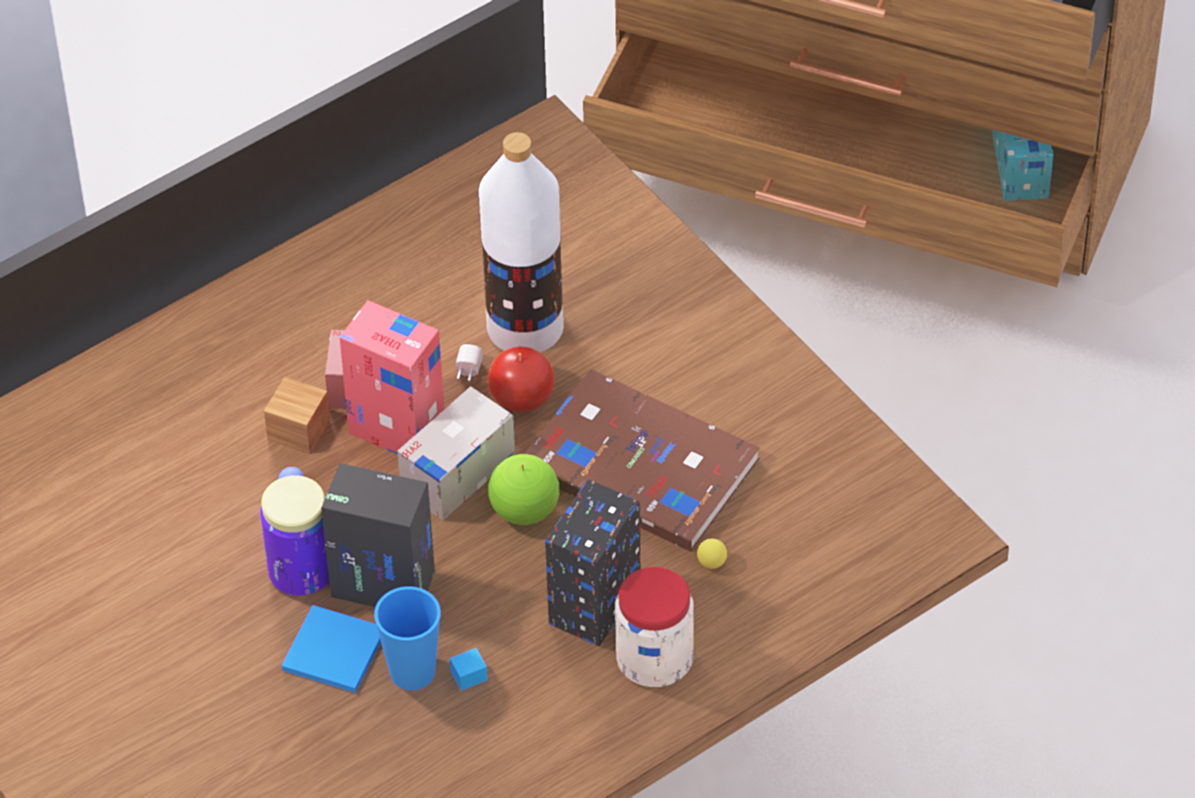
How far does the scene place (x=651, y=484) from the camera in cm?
456.9

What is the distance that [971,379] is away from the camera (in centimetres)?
571.9

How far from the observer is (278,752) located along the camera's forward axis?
4377mm

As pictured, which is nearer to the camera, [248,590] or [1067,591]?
[248,590]

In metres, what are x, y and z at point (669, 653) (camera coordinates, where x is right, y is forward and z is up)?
(0.077, 4.373, -0.270)

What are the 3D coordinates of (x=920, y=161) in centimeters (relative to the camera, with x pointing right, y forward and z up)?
(45.4, 579.6, 33.4)

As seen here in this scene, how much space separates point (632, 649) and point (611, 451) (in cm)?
30.6

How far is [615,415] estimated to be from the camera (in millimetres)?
4631

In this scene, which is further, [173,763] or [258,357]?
[258,357]

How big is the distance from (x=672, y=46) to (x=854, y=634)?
167.4cm

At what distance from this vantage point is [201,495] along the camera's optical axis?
459.4 centimetres

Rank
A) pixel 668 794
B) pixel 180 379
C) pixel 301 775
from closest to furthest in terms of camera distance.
1. pixel 301 775
2. pixel 180 379
3. pixel 668 794

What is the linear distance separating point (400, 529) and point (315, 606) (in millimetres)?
177

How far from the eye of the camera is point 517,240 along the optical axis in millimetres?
4559

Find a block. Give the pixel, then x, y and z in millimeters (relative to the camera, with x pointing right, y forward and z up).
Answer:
[469,669], at (-137, 4410, -289)

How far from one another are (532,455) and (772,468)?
0.268 metres

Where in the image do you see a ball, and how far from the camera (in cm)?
(711, 553), 449.7 cm

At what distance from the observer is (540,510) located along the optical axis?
4521 millimetres

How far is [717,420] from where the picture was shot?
4.651 m
